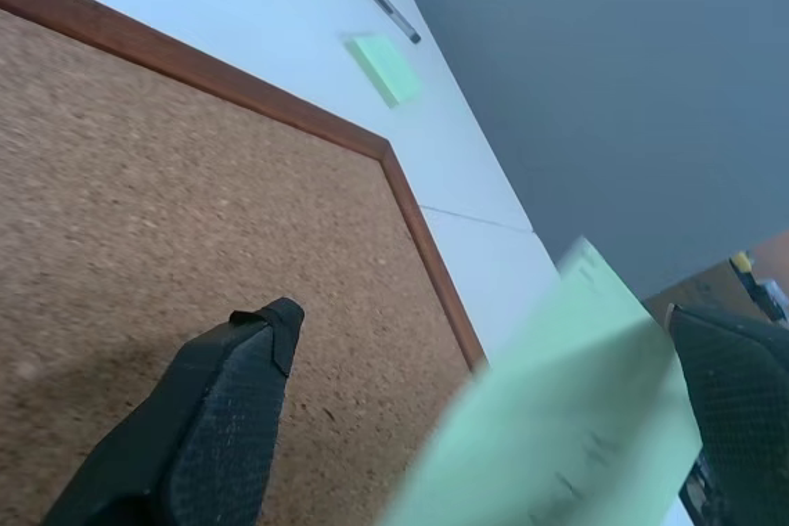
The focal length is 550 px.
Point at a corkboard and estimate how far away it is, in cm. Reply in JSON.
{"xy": [159, 208], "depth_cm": 14.5}
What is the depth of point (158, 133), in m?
0.16
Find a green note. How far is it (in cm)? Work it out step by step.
Location: (375, 53)
Edges: (363, 36), (409, 99)
Size in the image = √((409 − 363)² + (99 − 36)²) = 78 px
True size ≈ 5.4 cm
Distance from the camera = focal length × true size / size in the image = 550 × 5.4 / 78 = 38.1 cm
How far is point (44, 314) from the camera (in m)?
0.11
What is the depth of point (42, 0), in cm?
14.4
